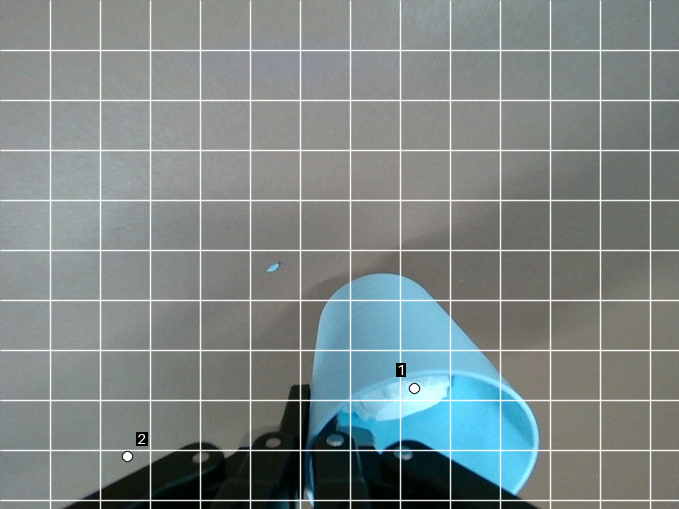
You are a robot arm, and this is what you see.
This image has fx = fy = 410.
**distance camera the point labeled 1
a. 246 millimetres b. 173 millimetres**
b

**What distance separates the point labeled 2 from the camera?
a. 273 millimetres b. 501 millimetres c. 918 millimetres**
a

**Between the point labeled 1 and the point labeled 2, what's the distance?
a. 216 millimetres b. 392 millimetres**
a

